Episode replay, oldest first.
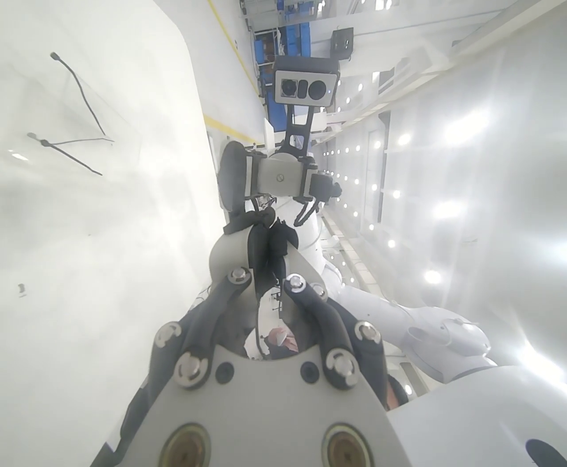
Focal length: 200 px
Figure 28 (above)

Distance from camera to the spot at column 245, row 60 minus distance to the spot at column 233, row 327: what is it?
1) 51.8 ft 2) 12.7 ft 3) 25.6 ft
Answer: 2
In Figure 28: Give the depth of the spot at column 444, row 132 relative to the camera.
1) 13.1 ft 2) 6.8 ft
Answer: 1
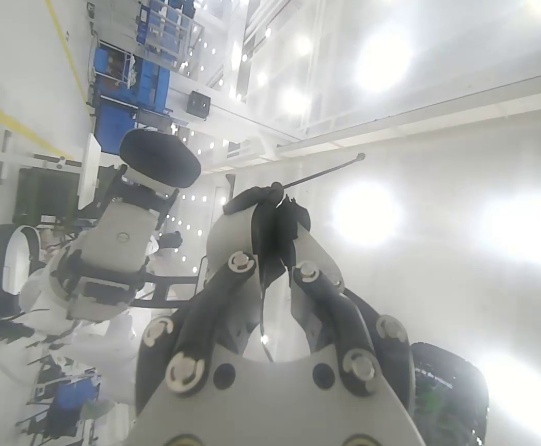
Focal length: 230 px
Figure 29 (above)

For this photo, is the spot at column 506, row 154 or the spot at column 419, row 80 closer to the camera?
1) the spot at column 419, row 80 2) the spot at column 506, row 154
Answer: 2
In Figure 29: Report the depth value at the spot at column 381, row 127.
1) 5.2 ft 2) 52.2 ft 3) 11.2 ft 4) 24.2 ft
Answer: 3
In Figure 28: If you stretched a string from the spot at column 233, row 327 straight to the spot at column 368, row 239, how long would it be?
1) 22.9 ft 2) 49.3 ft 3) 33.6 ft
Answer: 1
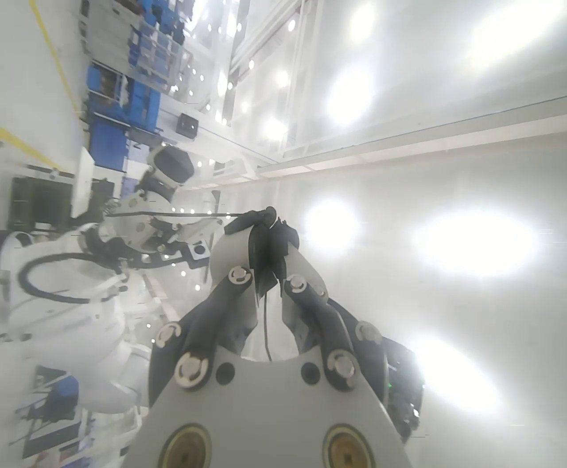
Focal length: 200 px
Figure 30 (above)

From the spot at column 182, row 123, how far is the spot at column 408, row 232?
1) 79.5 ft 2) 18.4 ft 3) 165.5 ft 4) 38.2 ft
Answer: 2
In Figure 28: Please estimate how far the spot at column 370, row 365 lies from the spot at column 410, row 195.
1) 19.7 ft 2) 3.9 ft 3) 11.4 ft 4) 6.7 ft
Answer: 1
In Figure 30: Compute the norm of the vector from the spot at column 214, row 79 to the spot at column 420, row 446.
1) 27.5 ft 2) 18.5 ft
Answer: 1
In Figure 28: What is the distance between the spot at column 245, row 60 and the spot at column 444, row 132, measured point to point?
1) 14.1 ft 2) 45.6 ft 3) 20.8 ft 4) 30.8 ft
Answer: 1
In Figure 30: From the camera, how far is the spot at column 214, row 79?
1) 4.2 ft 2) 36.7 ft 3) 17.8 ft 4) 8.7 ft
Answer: 3
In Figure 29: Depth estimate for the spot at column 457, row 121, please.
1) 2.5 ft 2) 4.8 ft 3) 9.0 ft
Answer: 3
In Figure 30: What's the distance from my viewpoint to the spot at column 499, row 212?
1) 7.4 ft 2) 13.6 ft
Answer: 1
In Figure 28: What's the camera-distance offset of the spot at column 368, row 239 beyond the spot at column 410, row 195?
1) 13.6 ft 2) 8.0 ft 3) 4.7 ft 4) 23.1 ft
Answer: 3
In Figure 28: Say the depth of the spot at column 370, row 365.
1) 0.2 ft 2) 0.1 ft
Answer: 1
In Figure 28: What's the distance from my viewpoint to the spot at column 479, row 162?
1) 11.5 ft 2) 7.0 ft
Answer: 1
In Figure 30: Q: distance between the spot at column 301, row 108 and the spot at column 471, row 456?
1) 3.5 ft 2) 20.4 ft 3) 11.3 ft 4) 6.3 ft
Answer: 2
